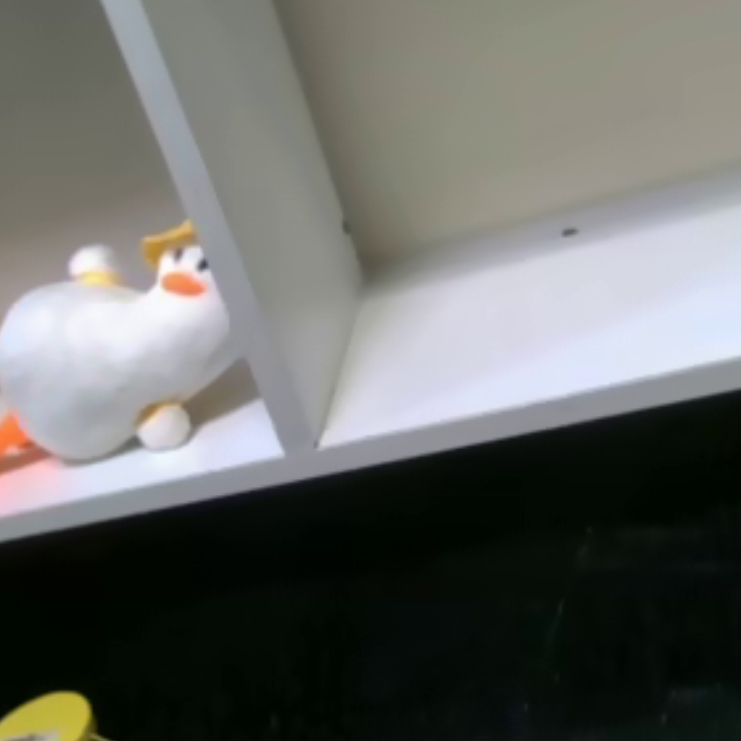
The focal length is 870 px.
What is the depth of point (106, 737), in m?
0.35
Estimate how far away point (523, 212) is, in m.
0.47
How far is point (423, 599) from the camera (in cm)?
36.8
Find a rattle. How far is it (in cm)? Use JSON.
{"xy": [43, 739], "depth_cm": 34.9}
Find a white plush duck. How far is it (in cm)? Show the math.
Location: (112, 349)
Edges: (46, 285), (89, 456)
Apparent size = sqrt((89 - 46)**2 + (456 - 285)**2) = 176 px
Actual size ~ 7.4 cm
Distance from the camera = focal length * actual size / apparent size = 870 * 7.4 / 176 = 36.6 cm
